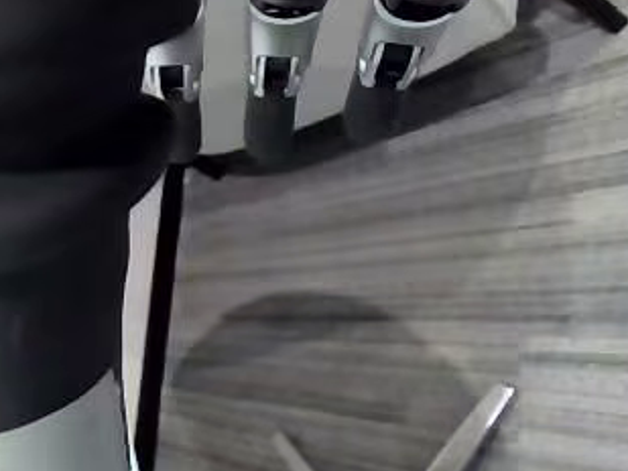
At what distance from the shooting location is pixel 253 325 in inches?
38.32

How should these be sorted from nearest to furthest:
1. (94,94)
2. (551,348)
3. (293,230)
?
(94,94)
(551,348)
(293,230)

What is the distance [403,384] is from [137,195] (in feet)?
2.461

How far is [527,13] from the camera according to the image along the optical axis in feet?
2.548

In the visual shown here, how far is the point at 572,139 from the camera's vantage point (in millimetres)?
720

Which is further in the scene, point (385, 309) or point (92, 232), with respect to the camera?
point (385, 309)

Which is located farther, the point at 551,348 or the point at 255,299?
the point at 255,299

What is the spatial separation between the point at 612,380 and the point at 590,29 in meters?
0.363

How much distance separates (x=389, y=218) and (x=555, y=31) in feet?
0.888

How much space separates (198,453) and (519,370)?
0.552 metres

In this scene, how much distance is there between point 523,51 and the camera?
0.773m

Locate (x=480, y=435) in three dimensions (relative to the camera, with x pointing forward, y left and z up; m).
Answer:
(0.683, -0.170, -0.211)

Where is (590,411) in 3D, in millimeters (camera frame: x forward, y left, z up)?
(653, -259, -171)

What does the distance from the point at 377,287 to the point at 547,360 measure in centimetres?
22.3

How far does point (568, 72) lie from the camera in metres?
0.736

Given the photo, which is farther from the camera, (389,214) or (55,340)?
(389,214)

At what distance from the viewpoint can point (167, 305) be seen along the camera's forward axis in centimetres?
112.7

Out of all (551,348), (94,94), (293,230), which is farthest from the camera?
(293,230)

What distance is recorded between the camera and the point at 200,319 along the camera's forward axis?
1.068 meters

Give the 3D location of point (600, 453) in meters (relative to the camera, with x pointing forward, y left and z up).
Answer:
(0.638, -0.263, -0.208)

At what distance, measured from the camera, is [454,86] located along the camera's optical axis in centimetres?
82.2

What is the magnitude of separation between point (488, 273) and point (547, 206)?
3.60 inches

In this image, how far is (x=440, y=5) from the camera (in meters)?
0.121
